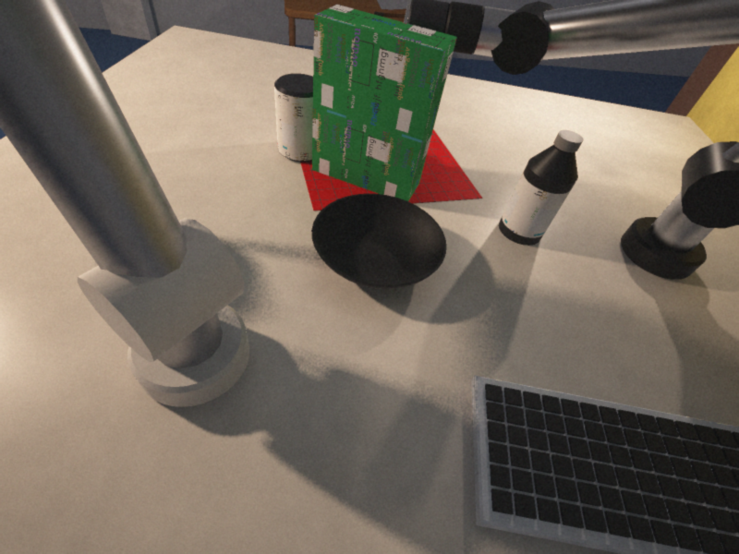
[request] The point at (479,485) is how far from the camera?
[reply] about 32.6 centimeters
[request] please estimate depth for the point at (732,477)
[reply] about 35.2 centimeters
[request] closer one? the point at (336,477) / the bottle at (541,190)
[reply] the point at (336,477)
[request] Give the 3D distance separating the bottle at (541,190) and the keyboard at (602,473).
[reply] about 32.1 centimeters
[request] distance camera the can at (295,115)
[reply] about 56.7 centimeters
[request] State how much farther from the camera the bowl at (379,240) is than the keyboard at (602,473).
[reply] about 18.3 centimeters
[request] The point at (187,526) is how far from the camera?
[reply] about 29.3 centimeters
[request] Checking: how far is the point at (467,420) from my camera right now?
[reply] about 37.5 centimeters
